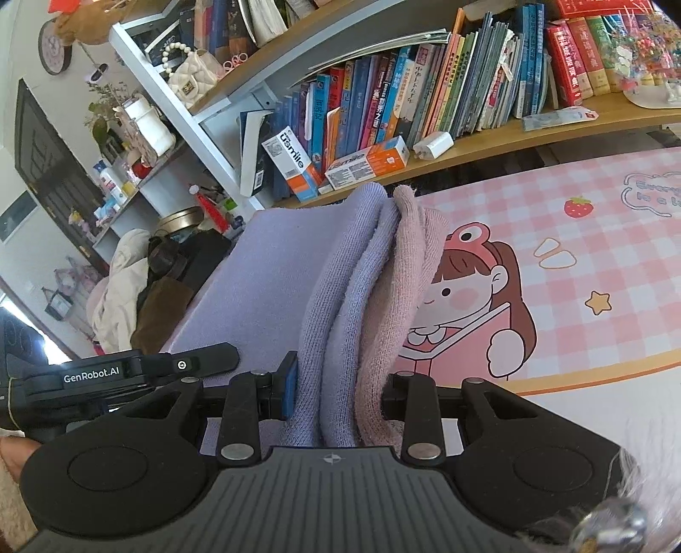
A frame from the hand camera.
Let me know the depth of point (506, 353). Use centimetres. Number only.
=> 22.2
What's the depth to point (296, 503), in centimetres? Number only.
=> 4.4
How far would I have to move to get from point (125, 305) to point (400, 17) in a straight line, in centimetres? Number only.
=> 90.2
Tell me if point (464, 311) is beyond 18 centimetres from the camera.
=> Yep.
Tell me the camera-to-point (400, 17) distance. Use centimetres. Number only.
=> 43.9
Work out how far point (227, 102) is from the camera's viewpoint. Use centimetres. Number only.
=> 58.7
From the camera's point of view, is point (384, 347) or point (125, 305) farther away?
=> point (125, 305)
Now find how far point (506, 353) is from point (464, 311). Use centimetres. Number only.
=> 6.4
